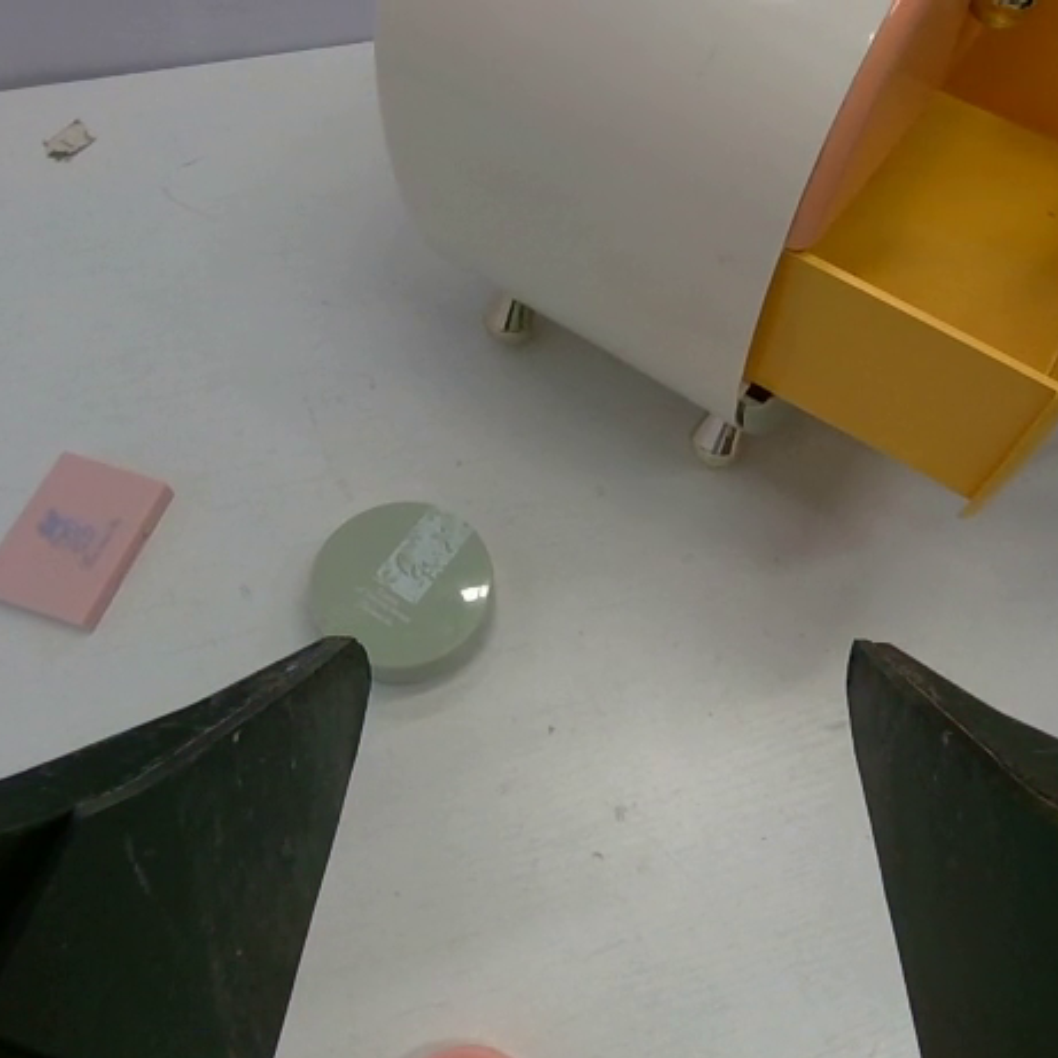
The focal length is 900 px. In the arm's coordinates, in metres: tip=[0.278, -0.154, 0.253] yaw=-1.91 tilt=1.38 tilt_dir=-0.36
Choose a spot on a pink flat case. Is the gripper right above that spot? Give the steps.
Pink flat case: pixel (74, 538)
Going straight down, the gripper lands at: (559, 884)
Offset right in the picture ≈ -0.220 m
Offset up in the picture ≈ 0.139 m
Picture right, in the arm's axes = (cos(yaw), sin(yaw)) = (cos(-1.91), sin(-1.91)) = (-0.333, -0.943)
Picture up, in the arm's axes = (-sin(yaw), cos(yaw)) = (0.943, -0.333)
Move = offset right × picture right + offset up × picture up = -0.220 × (-0.333, -0.943) + 0.139 × (0.943, -0.333) = (0.204, 0.161) m
Target = tip + move = (0.278, -0.154) + (0.204, 0.161) = (0.482, 0.007) m
Length of the move = √(0.204² + 0.161²) = 0.260 m
Lined up (within 0.02 m)? 0.260 ≥ 0.02, so no
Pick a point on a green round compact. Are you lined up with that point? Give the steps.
Green round compact: pixel (402, 590)
Going straight down, the gripper lands at: (559, 884)
Offset right in the picture ≈ -0.071 m
Offset up in the picture ≈ 0.111 m
Picture right, in the arm's axes = (cos(yaw), sin(yaw)) = (cos(-1.91), sin(-1.91)) = (-0.333, -0.943)
Picture up, in the arm's axes = (-sin(yaw), cos(yaw)) = (0.943, -0.333)
Move = offset right × picture right + offset up × picture up = -0.071 × (-0.333, -0.943) + 0.111 × (0.943, -0.333) = (0.128, 0.030) m
Target = tip + move = (0.278, -0.154) + (0.128, 0.030) = (0.406, -0.124) m
Length of the move = √(0.128² + 0.030²) = 0.131 m
Lined up (within 0.02 m)? 0.131 ≥ 0.02, so no
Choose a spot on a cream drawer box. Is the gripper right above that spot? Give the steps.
Cream drawer box: pixel (607, 184)
Going straight down, the gripper lands at: (559, 884)
Offset right in the picture ≈ 0.002 m
Offset up in the picture ≈ 0.184 m
Picture right, in the arm's axes = (cos(yaw), sin(yaw)) = (cos(-1.91), sin(-1.91)) = (-0.333, -0.943)
Picture up, in the arm's axes = (-sin(yaw), cos(yaw)) = (0.943, -0.333)
Move = offset right × picture right + offset up × picture up = 0.002 × (-0.333, -0.943) + 0.184 × (0.943, -0.333) = (0.173, -0.063) m
Target = tip + move = (0.278, -0.154) + (0.173, -0.063) = (0.451, -0.217) m
Length of the move = √(0.173² + (-0.063)²) = 0.184 m
Lined up (within 0.02 m)? 0.184 ≥ 0.02, so no
